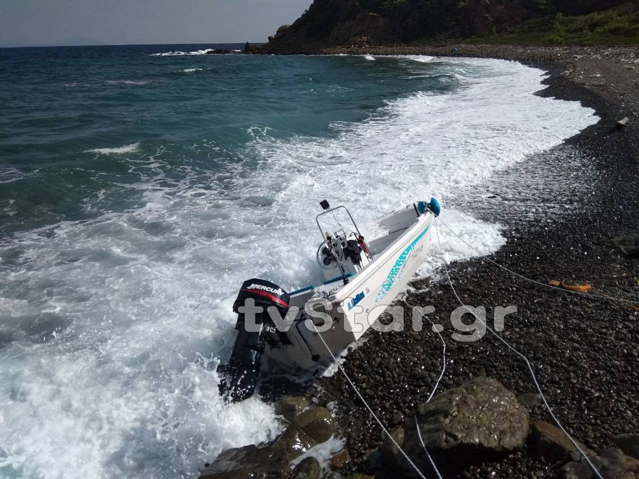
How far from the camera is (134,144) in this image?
15430 mm

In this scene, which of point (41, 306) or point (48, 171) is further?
point (48, 171)

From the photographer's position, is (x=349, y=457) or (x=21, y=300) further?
(x=21, y=300)

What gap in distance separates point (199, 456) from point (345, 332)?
2185mm

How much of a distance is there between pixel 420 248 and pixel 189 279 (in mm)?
4203

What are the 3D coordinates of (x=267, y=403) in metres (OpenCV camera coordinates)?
(-0.66, 2.05, 4.96)

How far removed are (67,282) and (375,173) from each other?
824 cm

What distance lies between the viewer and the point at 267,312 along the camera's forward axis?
5.11m

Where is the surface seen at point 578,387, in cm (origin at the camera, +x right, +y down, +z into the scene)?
(306, 176, 470)

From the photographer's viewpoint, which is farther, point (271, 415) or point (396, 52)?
point (396, 52)

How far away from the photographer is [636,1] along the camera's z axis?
4697 centimetres

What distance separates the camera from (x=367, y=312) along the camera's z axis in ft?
17.8

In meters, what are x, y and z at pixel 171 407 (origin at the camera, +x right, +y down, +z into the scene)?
(-1.83, 2.08, 4.92)

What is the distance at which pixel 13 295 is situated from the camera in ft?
22.8

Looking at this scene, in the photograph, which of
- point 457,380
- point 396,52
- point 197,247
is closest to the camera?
point 457,380

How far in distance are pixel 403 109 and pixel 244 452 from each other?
20.3 metres

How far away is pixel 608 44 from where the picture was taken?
3603 centimetres

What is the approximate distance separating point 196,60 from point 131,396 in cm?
6933

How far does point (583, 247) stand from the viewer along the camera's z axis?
7523mm

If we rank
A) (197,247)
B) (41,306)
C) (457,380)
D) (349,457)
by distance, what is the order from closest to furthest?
(349,457)
(457,380)
(41,306)
(197,247)

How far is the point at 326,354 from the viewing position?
209 inches

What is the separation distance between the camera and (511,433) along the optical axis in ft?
12.9

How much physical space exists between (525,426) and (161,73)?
155 feet
